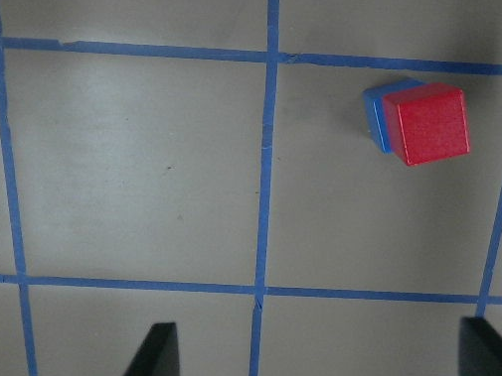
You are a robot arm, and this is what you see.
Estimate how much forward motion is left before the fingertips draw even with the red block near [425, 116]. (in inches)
7.3
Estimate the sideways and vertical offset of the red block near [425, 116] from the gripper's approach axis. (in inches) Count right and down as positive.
[3.6, -2.8]
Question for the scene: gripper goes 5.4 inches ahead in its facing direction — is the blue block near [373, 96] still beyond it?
Yes
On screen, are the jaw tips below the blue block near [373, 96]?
Yes
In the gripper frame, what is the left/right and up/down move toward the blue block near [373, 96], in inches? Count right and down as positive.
[2.6, -3.5]
